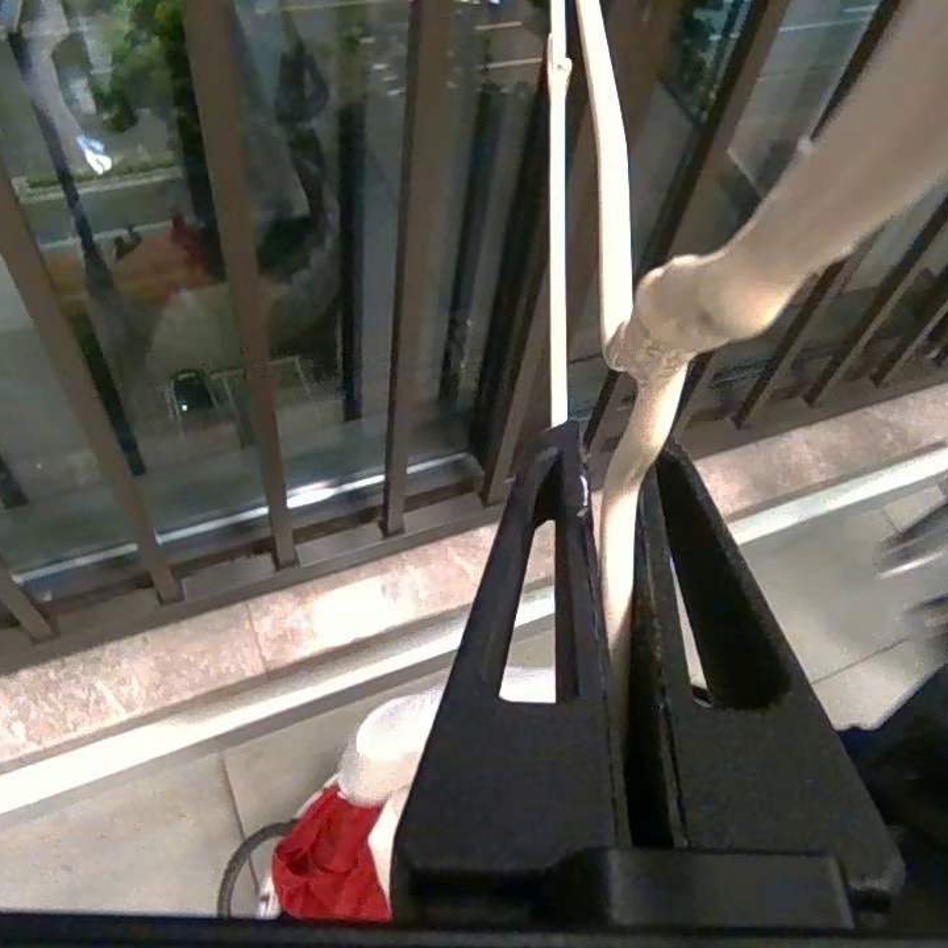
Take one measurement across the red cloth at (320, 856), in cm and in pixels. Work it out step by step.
Physical size ~ 9.4 cm
Opposite edges: (273, 860), (369, 853)
Size in the image = sqrt((369 - 273)**2 + (860 - 853)**2) = 96 px
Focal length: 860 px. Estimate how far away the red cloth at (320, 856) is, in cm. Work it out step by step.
Depth = focal length * physical size / size in the image = 860 * 9.4 / 96 = 84.2 cm
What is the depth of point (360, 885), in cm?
79.4
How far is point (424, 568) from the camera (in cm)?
107.4
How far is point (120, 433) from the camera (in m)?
0.764
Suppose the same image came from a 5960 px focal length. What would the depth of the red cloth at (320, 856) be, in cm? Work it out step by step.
Depth = focal length * physical size / size in the image = 5960 * 9.4 / 96 = 583.6 cm
